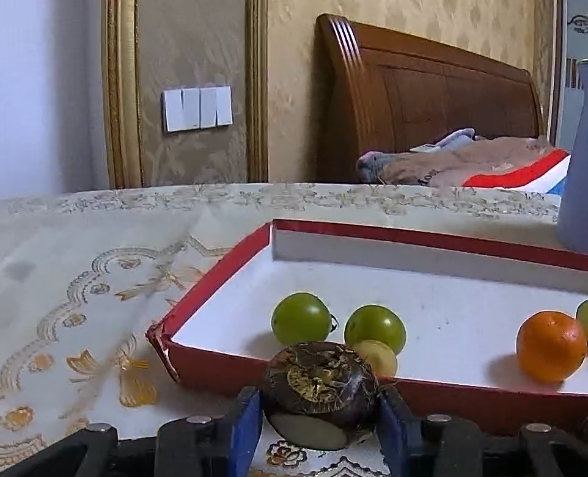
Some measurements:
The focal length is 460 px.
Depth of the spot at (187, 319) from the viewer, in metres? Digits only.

0.260

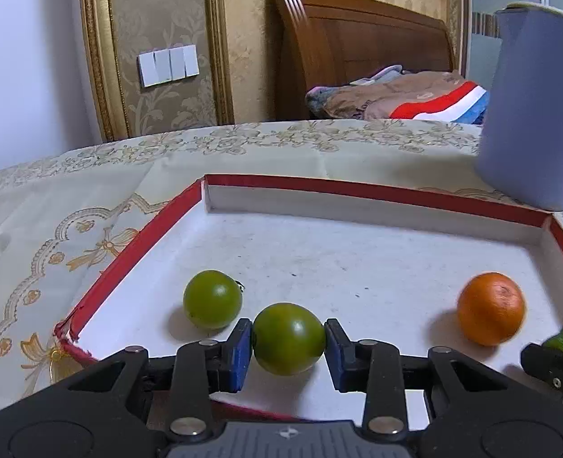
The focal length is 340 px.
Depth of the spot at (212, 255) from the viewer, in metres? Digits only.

0.251

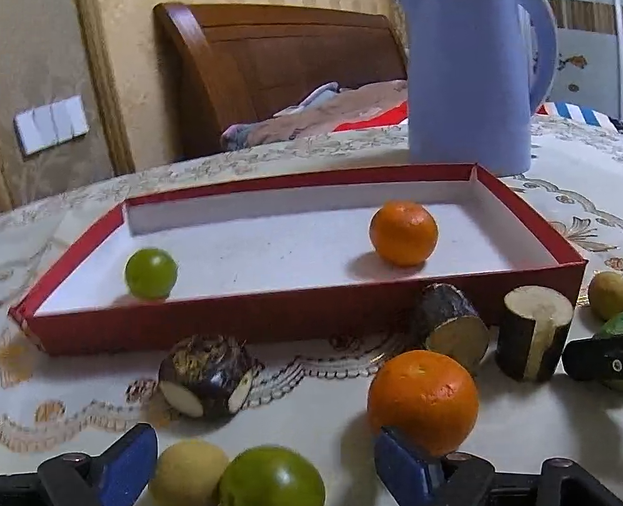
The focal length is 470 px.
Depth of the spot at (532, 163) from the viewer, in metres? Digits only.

0.514

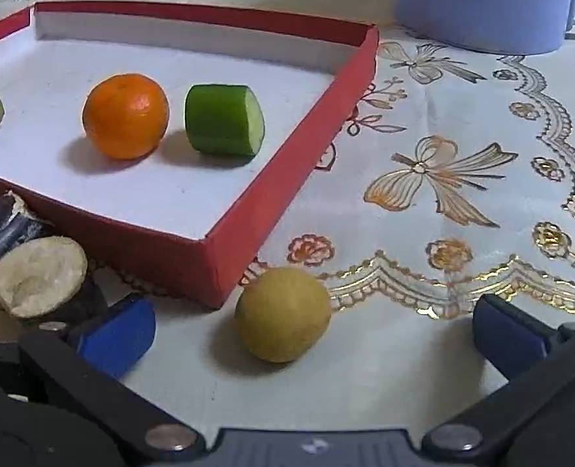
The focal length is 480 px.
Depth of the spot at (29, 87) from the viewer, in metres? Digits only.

0.306

